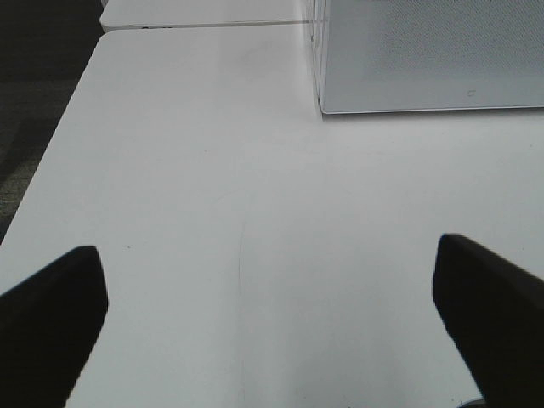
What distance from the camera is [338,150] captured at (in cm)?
51.2

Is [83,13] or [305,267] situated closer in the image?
[305,267]

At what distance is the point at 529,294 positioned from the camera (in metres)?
0.09

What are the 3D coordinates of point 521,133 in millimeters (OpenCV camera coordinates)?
(302, -62, 510)

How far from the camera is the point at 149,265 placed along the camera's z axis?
423 mm

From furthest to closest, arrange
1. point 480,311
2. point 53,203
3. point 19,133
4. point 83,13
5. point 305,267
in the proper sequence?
point 83,13
point 19,133
point 53,203
point 305,267
point 480,311

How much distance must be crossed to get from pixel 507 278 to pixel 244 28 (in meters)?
0.69

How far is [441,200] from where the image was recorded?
17.85 inches

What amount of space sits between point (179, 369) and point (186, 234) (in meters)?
0.14

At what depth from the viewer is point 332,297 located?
0.39 m

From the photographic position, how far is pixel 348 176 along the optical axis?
1.590 feet

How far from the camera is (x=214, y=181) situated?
1.612ft

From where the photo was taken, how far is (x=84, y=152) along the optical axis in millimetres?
537

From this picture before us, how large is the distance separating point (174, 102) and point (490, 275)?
0.55 metres

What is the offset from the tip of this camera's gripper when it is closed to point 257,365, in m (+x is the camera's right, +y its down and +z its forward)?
(-0.010, 0.119, 0.233)

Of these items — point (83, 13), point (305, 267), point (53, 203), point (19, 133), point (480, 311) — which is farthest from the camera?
point (83, 13)

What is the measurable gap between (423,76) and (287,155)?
0.18 metres

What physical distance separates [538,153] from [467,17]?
181 millimetres

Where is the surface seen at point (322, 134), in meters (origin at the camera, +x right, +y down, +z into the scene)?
(0.066, -0.064, 0.532)

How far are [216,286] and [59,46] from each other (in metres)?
2.39

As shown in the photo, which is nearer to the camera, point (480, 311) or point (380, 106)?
point (480, 311)

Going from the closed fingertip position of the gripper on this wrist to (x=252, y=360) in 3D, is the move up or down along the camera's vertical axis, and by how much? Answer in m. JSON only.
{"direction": "down", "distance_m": 0.117}

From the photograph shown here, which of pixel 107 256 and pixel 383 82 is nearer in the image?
pixel 107 256

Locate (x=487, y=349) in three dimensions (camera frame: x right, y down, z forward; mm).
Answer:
(51, 38, 99)

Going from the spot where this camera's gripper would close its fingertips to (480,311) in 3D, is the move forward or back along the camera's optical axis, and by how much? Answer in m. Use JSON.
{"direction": "back", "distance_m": 0.020}

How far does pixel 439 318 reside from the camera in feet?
1.22

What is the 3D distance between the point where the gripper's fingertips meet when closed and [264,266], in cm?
29.7
